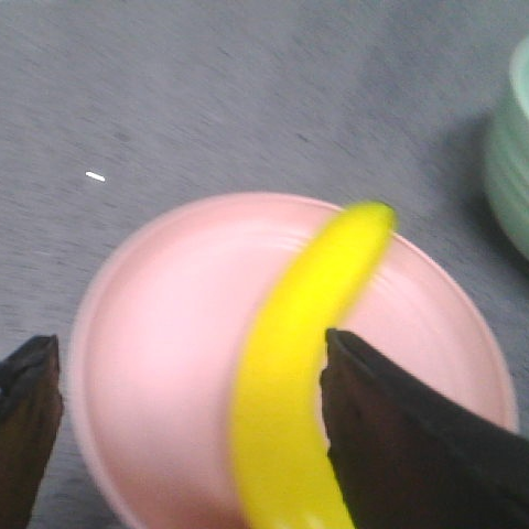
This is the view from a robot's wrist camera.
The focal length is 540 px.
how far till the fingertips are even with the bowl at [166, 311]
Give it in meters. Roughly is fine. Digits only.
0.15
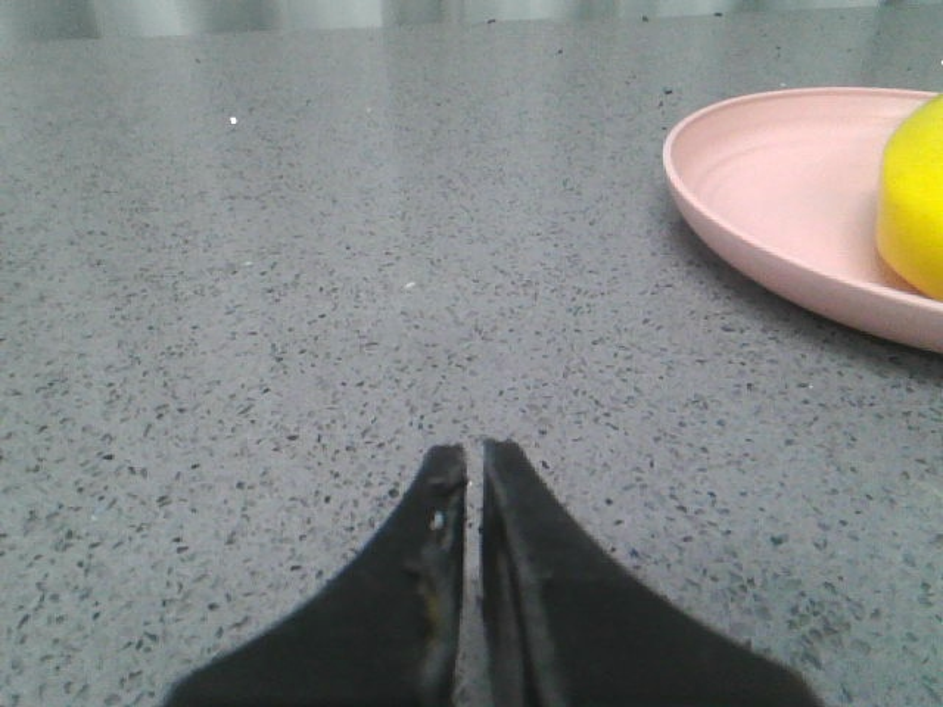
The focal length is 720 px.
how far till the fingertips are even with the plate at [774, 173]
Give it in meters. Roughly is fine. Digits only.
0.21
